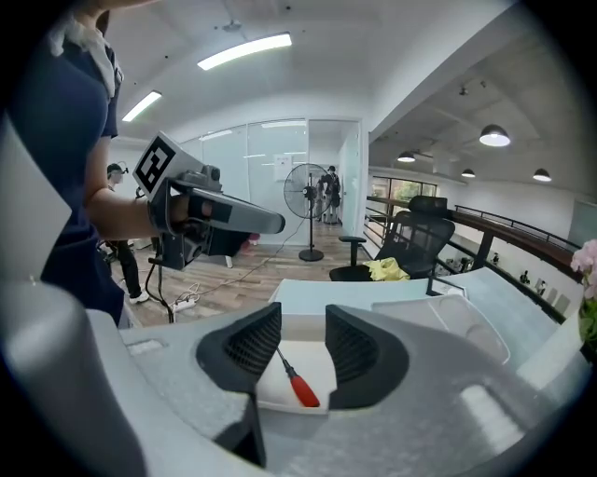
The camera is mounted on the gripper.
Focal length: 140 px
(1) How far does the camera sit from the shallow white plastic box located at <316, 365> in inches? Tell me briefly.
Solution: 7.8 inches from the camera.
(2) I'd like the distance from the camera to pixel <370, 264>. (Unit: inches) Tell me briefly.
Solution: Around 43.8 inches.
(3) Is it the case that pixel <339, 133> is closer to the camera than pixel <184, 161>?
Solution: No
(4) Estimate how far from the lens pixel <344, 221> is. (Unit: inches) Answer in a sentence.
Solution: The depth is 136.1 inches.
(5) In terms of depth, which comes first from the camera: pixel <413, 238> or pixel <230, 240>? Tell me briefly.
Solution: Pixel <230, 240>, it seems.
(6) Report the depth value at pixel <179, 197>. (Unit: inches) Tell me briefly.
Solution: About 4.9 inches from the camera.
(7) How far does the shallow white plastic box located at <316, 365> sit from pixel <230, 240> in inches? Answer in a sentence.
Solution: I'd say 10.1 inches.
